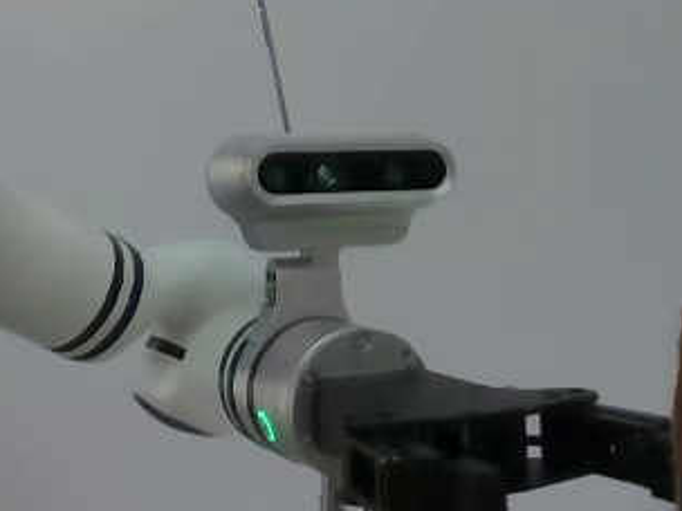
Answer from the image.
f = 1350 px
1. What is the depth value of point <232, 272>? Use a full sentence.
The camera sees point <232, 272> at a depth of 56.5 centimeters.
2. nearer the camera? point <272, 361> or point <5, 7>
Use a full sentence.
Between point <272, 361> and point <5, 7>, the one more in the foreground is point <272, 361>.
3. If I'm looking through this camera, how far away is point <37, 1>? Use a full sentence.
The distance from the camera to point <37, 1> comes out to 82.1 centimeters.
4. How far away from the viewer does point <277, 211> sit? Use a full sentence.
The camera depth at point <277, 211> is 49.3 centimeters.
